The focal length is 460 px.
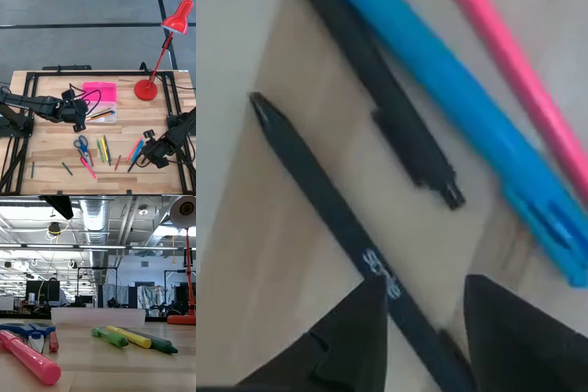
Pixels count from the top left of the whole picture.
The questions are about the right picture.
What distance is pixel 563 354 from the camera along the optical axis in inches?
2.62

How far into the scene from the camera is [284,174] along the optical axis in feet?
0.516

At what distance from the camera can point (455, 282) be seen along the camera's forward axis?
0.164 m

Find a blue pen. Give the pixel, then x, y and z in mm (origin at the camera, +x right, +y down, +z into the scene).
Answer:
(472,112), at (26, -27, 150)

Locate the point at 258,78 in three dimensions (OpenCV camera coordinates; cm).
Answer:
(-4.5, -3.9, 15.4)

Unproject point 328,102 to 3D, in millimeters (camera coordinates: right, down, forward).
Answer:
(-22, -31, 156)

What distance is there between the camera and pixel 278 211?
15.9 cm

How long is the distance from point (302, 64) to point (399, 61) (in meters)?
0.032

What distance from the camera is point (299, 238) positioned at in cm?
16.0

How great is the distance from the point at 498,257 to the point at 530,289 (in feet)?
0.056

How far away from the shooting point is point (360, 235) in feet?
0.511

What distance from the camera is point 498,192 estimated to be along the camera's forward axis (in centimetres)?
16.2

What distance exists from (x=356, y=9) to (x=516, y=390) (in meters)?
0.123

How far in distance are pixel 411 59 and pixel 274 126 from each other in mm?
50

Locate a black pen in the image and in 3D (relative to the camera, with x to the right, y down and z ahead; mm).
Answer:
[339, 211], at (-18, 5, 155)

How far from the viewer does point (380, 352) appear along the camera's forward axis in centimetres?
8.4

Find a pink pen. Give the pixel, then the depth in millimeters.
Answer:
[544,112], 157 millimeters
